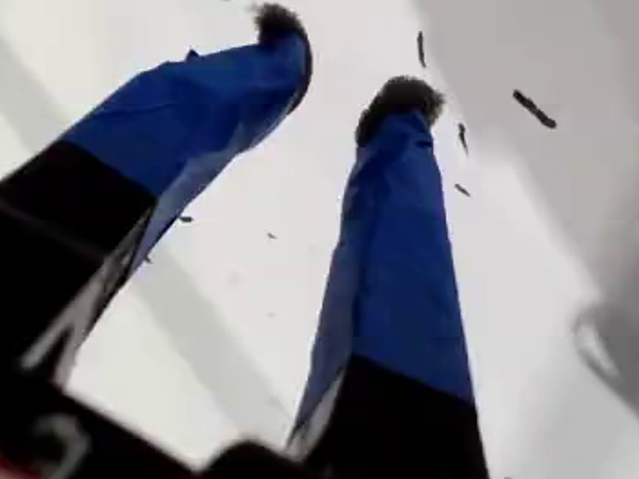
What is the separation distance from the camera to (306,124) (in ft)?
0.950

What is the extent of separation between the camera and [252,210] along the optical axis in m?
0.318

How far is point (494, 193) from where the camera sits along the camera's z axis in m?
0.256

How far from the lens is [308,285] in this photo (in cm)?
31.2

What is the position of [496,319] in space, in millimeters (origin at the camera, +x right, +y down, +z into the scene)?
(53, 24, 270)

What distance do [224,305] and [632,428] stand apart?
0.154 m

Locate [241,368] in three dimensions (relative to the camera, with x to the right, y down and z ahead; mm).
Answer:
(-30, 49, 348)

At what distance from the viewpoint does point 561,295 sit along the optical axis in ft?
0.836

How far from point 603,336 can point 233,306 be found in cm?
14.2

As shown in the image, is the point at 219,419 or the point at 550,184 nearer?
the point at 550,184

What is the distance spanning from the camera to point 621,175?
23.2cm

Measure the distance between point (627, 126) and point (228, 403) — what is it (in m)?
0.198

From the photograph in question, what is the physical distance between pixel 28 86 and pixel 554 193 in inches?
9.03

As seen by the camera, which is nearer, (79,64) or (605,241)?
(605,241)

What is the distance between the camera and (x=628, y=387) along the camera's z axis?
9.91 inches

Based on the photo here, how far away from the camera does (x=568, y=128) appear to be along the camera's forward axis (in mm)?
236

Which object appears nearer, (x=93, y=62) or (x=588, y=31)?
(x=588, y=31)

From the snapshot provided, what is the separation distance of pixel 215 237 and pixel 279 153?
4.9cm

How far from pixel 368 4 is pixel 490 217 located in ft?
0.239

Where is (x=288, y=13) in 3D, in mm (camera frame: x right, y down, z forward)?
(-10, -72, 279)

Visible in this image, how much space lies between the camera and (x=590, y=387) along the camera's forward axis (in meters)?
0.259
